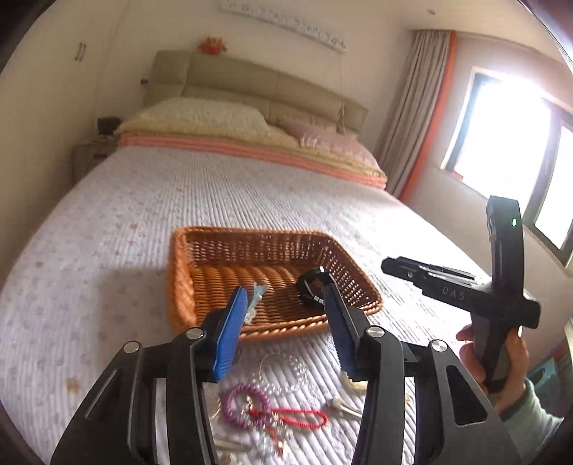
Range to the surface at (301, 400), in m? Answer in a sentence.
The depth of the surface at (301, 400) is 0.196 meters.
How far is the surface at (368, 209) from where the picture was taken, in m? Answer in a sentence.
The surface at (368, 209) sits 0.923 meters from the camera.
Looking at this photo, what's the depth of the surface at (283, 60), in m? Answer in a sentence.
In this image, the depth of the surface at (283, 60) is roughly 1.391 meters.
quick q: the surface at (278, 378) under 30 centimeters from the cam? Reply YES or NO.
YES
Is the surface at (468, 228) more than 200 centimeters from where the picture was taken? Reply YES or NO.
NO
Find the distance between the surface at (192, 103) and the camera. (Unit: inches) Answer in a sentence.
The camera sees the surface at (192, 103) at a depth of 37.9 inches.
